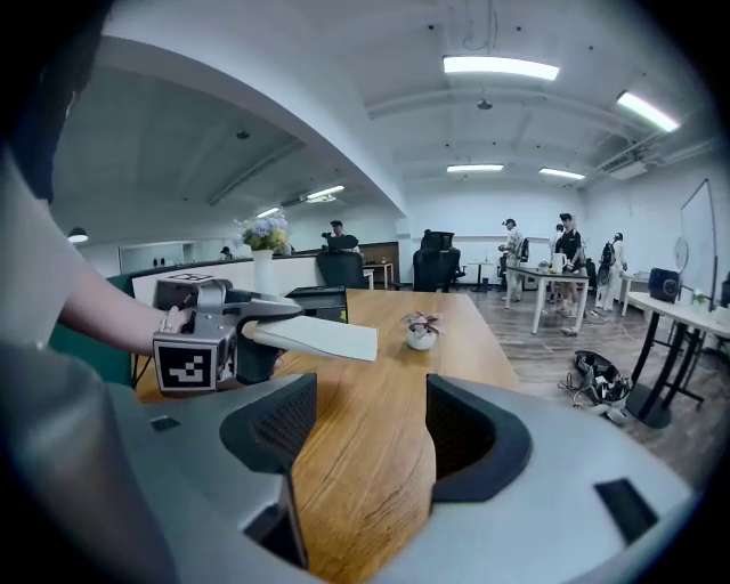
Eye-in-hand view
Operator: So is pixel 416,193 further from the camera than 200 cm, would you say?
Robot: Yes.
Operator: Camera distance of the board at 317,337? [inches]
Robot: 8.3 in.
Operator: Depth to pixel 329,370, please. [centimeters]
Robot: 29.1 cm.
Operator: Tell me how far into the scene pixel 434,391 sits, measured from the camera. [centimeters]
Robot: 8.0 cm.
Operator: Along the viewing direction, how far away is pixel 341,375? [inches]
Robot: 10.9 in.
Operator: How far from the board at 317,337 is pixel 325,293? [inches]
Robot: 15.6 in.
